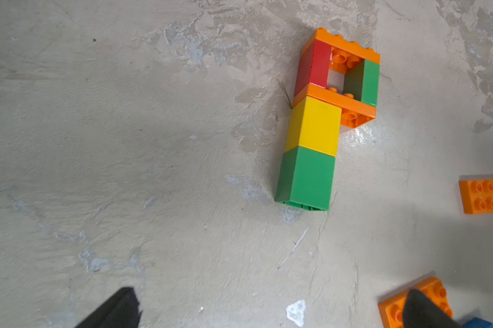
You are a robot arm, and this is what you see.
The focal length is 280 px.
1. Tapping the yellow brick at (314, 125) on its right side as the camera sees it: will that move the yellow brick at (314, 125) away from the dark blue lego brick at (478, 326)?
Yes.
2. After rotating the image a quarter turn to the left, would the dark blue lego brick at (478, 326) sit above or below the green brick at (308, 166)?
Above.
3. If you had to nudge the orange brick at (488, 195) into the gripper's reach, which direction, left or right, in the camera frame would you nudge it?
Left.
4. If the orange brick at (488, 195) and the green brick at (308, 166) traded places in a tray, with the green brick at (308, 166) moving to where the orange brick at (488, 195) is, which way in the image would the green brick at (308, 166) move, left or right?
Right.
